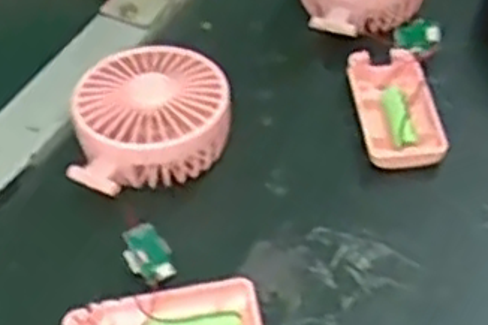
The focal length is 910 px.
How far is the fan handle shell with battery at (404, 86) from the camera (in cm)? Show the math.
Endpoints: (392, 48), (423, 167)
Physical span ≈ 7.4 cm
Apparent span = √((423 - 392)² + (167 - 48)²) = 123 px
Distance from the camera = focal length · physical span / apparent span = 910 · 7.4 / 123 = 54.7 cm
